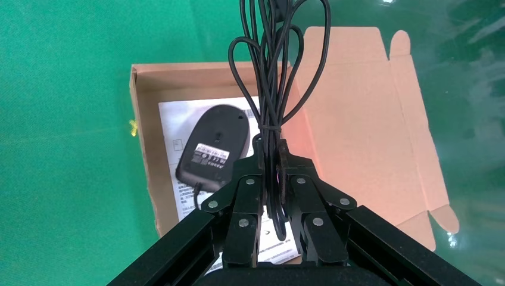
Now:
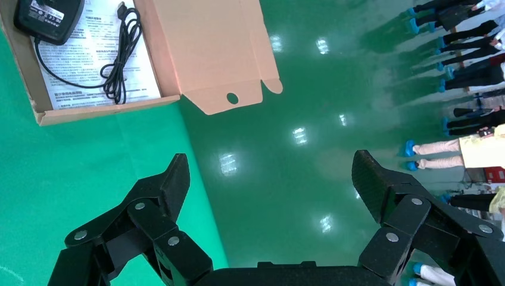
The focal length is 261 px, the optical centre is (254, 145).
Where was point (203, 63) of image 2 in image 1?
hidden
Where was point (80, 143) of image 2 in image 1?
out of view
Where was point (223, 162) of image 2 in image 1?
out of view
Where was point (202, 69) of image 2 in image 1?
hidden
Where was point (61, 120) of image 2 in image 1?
out of view
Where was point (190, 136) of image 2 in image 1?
out of view
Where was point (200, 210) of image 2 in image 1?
out of view
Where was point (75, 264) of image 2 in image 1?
on the gripper
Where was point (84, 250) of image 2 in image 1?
on the gripper
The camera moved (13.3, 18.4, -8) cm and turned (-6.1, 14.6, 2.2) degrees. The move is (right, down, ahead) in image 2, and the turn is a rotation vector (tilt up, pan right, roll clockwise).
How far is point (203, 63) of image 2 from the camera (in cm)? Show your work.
In image 1: hidden, so can't triangulate
Depth ~ 42.3 cm
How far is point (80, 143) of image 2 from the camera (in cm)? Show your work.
In image 1: out of view, so can't triangulate
Depth ~ 35.3 cm
